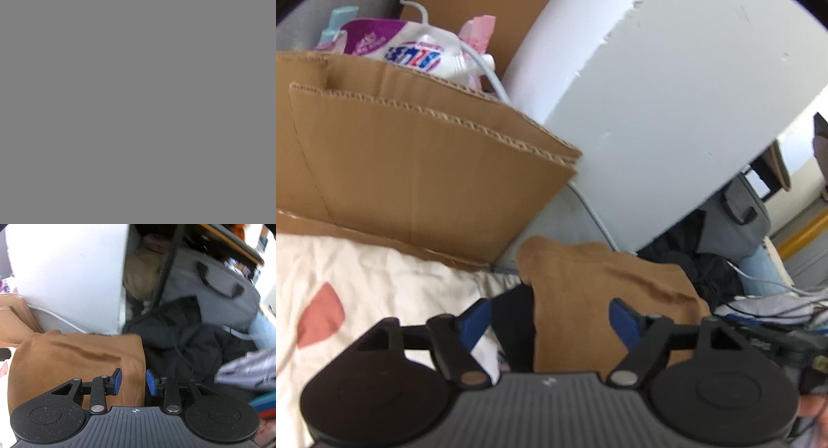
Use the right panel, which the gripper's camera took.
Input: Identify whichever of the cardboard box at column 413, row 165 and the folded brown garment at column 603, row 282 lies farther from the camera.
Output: My answer is the folded brown garment.
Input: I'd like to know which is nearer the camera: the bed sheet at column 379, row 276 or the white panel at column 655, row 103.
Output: The white panel, it seems.
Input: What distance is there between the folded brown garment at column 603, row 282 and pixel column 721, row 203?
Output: They're about 43.0 cm apart.
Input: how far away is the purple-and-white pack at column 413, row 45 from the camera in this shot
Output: 14.7 cm, roughly.
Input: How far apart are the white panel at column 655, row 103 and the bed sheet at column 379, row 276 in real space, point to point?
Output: Looks like 30.1 cm.
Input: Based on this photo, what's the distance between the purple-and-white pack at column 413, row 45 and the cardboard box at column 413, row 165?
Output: About 11.9 cm apart.
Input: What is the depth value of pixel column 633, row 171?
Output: Maybe 23.0 cm.
